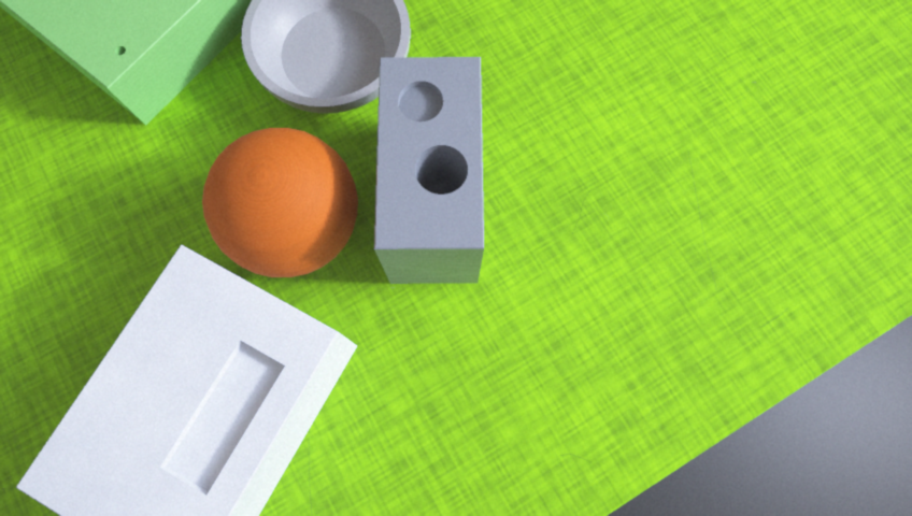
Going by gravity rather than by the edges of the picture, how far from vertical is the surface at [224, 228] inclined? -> about 40°
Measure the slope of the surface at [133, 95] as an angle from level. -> about 90°
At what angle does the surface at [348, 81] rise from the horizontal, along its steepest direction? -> about 0°
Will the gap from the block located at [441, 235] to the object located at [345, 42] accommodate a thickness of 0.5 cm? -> yes
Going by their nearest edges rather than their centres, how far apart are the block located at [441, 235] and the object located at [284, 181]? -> about 1.3 cm
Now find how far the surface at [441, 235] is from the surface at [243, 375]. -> about 9.7 cm
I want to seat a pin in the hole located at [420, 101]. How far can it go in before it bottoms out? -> about 0.4 cm
